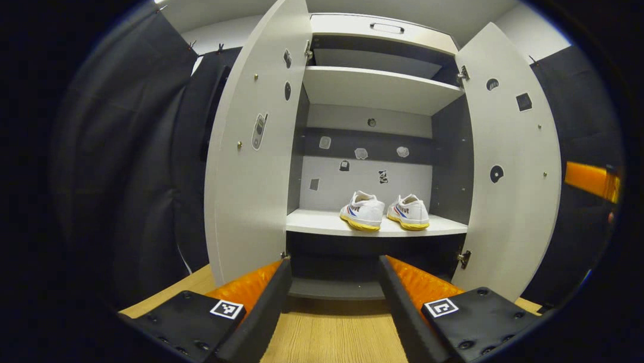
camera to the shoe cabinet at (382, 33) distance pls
39.3 cm
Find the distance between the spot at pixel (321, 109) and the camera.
65.4 cm
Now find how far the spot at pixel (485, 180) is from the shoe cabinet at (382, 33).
56.5 cm
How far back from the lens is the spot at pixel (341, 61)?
55.6 cm
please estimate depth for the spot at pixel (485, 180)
33.4 cm
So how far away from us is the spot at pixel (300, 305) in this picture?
49.3 cm
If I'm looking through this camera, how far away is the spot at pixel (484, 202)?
33.4 cm
